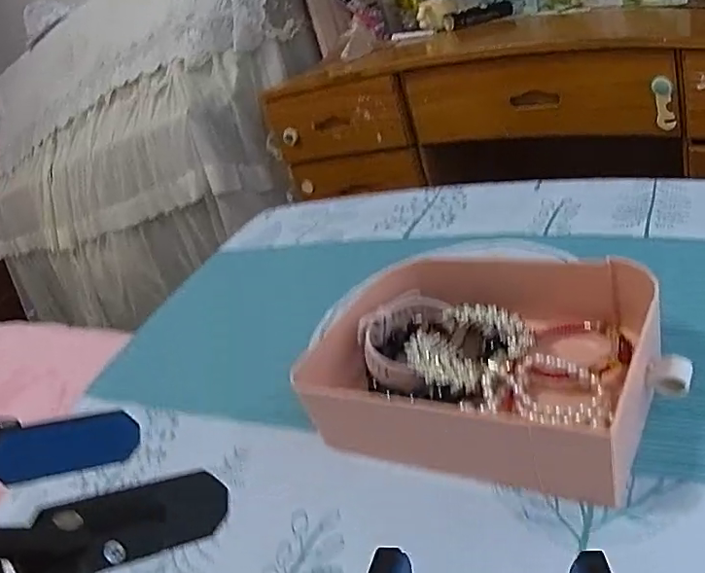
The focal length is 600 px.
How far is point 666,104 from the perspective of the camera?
0.828 m

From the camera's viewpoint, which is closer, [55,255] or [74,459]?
[74,459]

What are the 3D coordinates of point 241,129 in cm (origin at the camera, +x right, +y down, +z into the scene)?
(-26.8, -37.1, 136.3)

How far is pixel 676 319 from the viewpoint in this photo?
1.013ft

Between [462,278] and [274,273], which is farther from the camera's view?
[274,273]

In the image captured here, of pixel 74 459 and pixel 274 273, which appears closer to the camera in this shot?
pixel 74 459

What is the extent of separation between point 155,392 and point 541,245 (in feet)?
1.018

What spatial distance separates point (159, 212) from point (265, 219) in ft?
2.896

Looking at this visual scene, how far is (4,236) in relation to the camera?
217.0cm

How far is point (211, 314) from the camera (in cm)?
51.8

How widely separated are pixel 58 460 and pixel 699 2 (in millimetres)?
1472

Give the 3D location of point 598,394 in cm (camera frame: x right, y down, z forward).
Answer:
(12.0, 5.1, 27.2)

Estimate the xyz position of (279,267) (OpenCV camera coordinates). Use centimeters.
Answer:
(-6.8, -1.9, 55.3)

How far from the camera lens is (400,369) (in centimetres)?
30.9

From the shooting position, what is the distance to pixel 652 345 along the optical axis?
251 millimetres

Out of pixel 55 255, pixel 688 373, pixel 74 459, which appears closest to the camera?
pixel 74 459

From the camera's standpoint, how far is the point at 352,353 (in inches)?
13.68

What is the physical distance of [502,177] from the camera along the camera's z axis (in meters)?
1.076

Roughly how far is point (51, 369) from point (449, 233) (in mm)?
751

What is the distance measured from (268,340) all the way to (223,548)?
186 millimetres

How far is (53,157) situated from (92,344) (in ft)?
3.684

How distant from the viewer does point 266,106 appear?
1269 mm

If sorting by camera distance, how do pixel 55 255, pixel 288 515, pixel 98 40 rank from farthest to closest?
pixel 55 255 → pixel 98 40 → pixel 288 515
